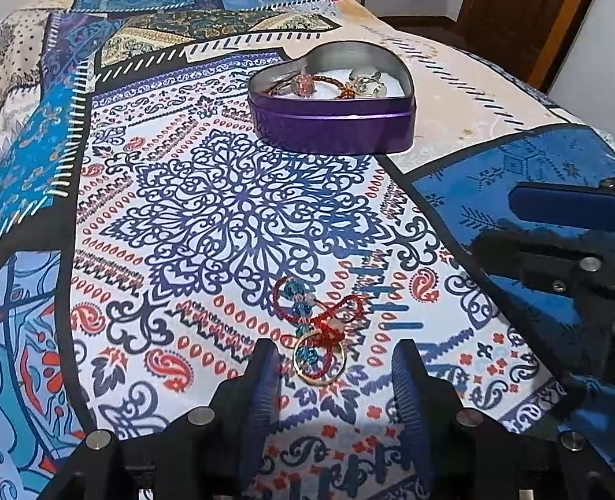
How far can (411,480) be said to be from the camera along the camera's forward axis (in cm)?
9.3

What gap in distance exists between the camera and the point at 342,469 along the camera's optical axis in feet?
0.31

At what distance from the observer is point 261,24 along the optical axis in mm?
301

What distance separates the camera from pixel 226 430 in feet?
0.24

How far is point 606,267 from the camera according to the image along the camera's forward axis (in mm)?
78

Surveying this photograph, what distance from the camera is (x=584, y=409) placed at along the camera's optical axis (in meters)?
0.10

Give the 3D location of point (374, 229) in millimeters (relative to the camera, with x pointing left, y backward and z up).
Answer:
(-31, -162, 10)

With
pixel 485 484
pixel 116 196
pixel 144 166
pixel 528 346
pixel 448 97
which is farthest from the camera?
pixel 448 97

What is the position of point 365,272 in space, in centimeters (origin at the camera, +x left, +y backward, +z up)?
(-2.4, -15.0, -1.0)

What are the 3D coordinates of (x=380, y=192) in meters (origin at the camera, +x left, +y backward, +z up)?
(-0.037, -0.175, 0.029)

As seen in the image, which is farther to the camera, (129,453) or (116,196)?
(116,196)

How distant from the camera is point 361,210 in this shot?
16.8 cm

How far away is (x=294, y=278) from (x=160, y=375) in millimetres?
69

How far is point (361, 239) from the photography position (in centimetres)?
15.9

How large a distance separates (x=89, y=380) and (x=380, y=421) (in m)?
0.10

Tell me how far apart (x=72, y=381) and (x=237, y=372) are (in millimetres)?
62

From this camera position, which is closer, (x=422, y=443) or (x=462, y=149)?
(x=422, y=443)

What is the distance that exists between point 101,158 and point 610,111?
1.26m

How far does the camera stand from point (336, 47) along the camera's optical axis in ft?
0.74

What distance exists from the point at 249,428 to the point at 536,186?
145 millimetres

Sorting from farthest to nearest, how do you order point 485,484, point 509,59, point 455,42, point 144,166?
point 455,42, point 509,59, point 144,166, point 485,484

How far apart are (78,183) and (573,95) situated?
1.32m

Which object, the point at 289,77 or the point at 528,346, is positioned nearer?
the point at 528,346
